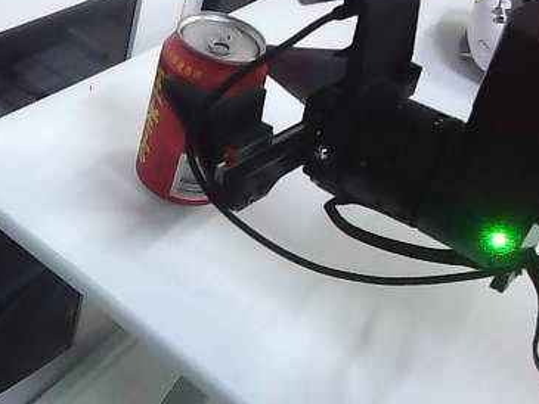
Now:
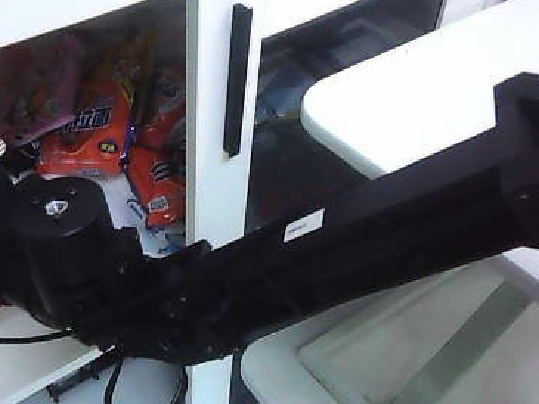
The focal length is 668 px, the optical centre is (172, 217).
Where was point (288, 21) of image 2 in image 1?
out of view
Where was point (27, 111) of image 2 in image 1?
out of view
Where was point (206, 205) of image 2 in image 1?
out of view
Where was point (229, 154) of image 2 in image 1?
out of view
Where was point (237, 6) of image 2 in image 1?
out of view
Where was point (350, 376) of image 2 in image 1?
out of view
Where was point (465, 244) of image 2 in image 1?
moved
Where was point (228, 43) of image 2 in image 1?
out of view
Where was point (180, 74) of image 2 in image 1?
out of view
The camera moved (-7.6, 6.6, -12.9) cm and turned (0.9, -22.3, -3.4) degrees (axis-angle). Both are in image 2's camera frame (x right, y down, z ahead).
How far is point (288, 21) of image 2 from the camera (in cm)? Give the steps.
Same point in image 1: out of view, so can't triangulate
Depth ≈ 58.5 cm
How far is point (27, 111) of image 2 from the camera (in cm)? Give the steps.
Same point in image 1: out of view, so can't triangulate
Depth ≈ 89.4 cm
